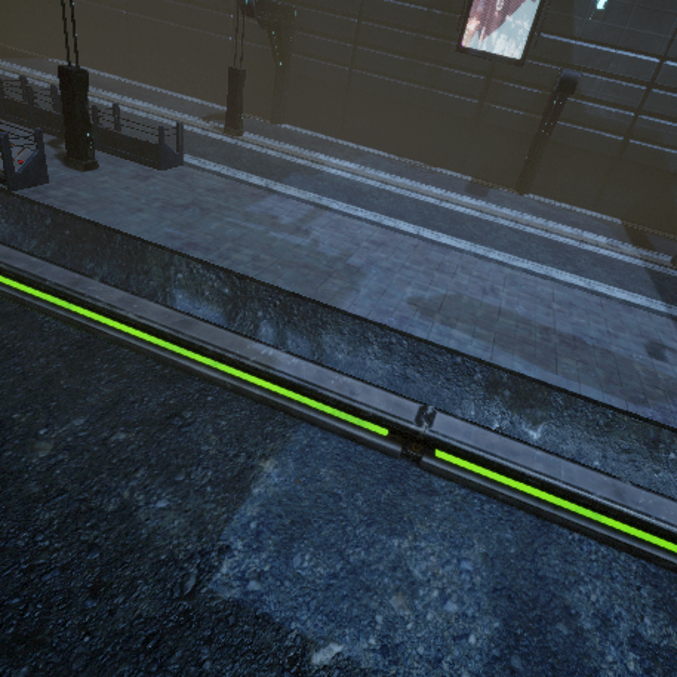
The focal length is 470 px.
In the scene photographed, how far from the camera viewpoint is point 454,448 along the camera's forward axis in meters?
7.42

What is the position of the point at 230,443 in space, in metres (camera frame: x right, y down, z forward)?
(-1.67, 1.62, 7.61)

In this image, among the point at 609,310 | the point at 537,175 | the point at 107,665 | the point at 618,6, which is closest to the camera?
the point at 107,665

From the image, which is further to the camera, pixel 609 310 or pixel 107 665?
pixel 609 310

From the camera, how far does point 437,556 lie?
660 centimetres

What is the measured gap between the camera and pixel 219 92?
925 inches

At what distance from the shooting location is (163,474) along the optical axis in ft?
22.8

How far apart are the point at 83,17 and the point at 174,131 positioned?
1232 centimetres

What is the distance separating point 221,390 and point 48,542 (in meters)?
3.30

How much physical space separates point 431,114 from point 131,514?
19.8 metres

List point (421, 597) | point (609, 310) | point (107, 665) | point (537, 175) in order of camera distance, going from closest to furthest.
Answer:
point (107, 665)
point (421, 597)
point (609, 310)
point (537, 175)

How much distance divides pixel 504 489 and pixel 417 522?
1.57 metres

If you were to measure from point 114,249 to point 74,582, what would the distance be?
7063 millimetres

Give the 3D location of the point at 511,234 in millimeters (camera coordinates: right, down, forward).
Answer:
(5720, -3438, 15163)

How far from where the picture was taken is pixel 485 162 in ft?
67.4

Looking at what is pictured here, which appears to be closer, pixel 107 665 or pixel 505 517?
pixel 107 665

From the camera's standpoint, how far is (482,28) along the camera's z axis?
1798 cm

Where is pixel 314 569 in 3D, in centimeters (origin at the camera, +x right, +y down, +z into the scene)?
(-28, 290, 619)

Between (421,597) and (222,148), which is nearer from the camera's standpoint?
(421,597)

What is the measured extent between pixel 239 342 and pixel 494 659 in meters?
5.87

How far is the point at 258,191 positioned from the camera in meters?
14.1

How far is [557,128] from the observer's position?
18.7 meters

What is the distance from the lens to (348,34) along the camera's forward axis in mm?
19859
